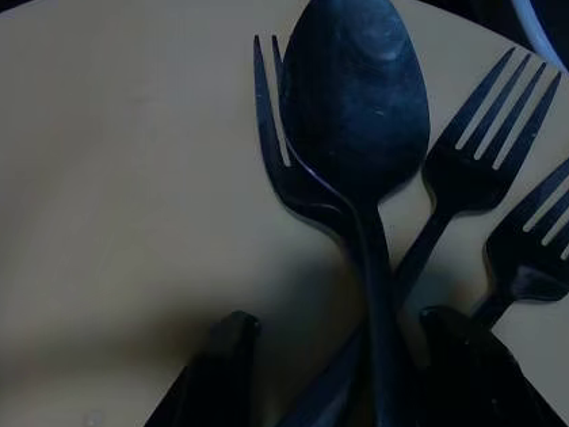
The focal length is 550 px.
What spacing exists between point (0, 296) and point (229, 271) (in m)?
0.044

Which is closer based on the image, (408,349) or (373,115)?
(408,349)

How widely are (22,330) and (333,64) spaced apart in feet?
0.285

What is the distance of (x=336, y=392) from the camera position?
0.097m

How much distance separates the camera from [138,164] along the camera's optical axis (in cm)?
12.8

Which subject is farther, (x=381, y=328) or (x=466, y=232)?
(x=466, y=232)

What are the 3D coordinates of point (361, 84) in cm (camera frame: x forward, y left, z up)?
(12.9, -1.8, 2.9)

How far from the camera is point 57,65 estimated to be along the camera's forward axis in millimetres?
127

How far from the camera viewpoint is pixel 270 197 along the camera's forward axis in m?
0.125

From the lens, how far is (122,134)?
12.9 cm

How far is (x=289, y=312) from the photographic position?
0.375ft

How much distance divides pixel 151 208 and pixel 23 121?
0.032 metres

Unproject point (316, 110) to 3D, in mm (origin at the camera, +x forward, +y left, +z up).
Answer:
(127, -7, 23)

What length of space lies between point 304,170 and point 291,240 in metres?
0.016

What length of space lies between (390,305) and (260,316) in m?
0.027

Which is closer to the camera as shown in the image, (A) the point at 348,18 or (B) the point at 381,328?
(B) the point at 381,328

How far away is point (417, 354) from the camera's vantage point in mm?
104

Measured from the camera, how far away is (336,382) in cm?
9.8

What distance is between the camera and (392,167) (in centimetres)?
12.6

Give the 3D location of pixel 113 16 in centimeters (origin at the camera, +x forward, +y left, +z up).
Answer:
(13.5, 4.0, 4.6)
